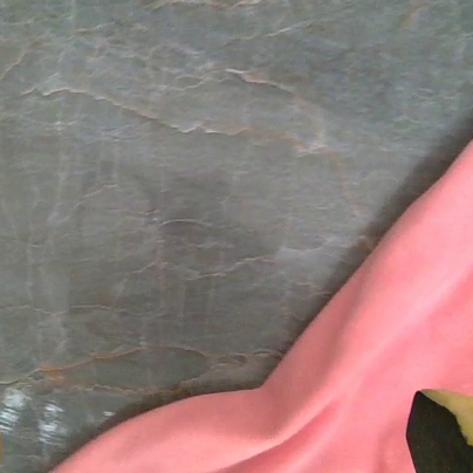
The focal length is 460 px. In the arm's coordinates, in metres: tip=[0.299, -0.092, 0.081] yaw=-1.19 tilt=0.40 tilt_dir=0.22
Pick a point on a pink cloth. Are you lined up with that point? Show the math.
Pink cloth: at (459, 304)
Where the gripper would land: (189, 331)
Gap right in the image ≈ 0.095 m
Gap up in the image ≈ 0.008 m
Image right, in the arm's axes = (cos(yaw), sin(yaw)) = (cos(-1.19), sin(-1.19)) = (0.372, -0.928)
Image up, in the arm's axes = (-sin(yaw), cos(yaw)) = (0.928, 0.372)
Move = gap right × image right + gap up × image up = 0.095 × (0.372, -0.928) + 0.008 × (0.928, 0.372) = (0.043, -0.085) m
Goal = tip + move = (0.299, -0.092) + (0.043, -0.085) = (0.342, -0.177) m
Distance to move = √(0.043² + (-0.085)²) = 0.095 m
Lined up (within 0.02 m)? 0.095 ≥ 0.02, so no
